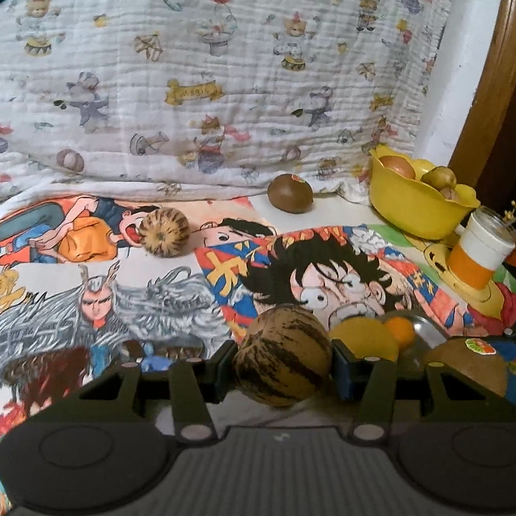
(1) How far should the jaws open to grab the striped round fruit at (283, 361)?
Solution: 4.2 cm
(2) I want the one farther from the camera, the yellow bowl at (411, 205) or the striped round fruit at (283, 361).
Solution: the yellow bowl
